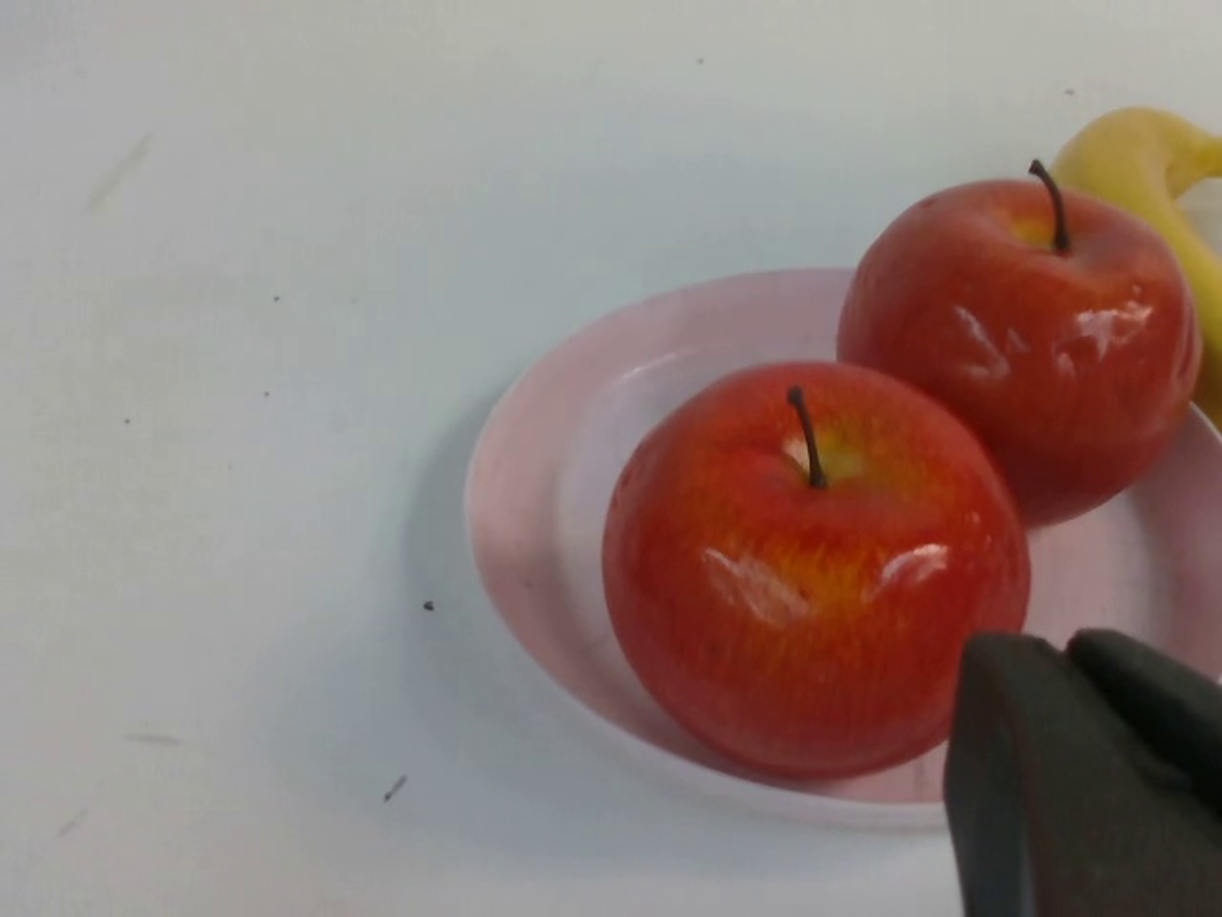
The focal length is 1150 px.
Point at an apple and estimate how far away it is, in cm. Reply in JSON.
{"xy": [812, 535], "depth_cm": 18.8}
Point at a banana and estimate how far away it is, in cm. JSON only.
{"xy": [1135, 157], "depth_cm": 33.8}
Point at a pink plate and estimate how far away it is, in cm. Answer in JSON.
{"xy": [1131, 568], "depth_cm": 27.1}
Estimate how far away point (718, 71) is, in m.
0.498
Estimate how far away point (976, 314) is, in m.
0.238
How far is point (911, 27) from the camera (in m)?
0.520
